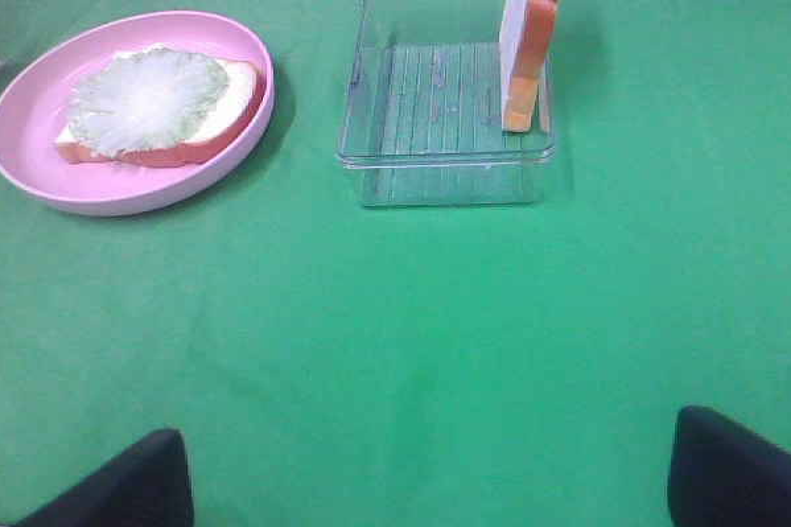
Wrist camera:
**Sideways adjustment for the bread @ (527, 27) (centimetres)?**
7.1 to the right

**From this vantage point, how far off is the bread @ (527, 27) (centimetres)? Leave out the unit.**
39.1

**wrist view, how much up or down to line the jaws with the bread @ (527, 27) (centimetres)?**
8.0 up

